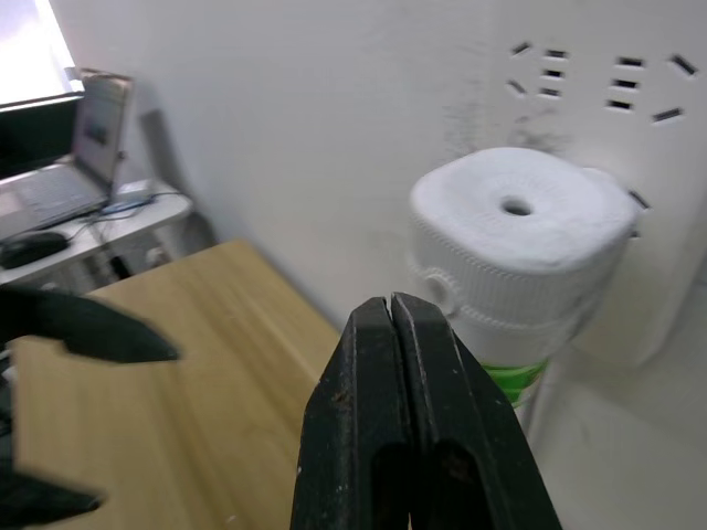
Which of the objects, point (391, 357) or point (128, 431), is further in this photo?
point (128, 431)

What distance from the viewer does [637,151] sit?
0.435 ft

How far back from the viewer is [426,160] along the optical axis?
260 mm

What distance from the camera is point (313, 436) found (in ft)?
0.204

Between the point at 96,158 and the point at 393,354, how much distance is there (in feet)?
3.303

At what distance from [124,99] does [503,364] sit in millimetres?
882

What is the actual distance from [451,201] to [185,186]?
2.658 feet

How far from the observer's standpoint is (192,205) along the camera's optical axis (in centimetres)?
83.7

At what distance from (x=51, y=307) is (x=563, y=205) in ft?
0.638

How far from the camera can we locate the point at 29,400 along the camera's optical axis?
0.393m

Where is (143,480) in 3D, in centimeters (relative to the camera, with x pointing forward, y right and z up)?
(32.6, -16.2, -16.2)

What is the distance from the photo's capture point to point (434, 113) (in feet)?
0.780

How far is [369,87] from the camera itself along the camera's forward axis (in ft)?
0.917

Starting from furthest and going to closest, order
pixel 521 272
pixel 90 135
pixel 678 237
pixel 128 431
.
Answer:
1. pixel 90 135
2. pixel 128 431
3. pixel 678 237
4. pixel 521 272

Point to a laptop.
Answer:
[65, 183]

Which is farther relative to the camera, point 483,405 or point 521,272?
point 521,272

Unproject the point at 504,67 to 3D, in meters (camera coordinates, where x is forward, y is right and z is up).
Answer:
(0.158, 0.056, 0.075)

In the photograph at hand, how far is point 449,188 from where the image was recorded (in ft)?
0.431
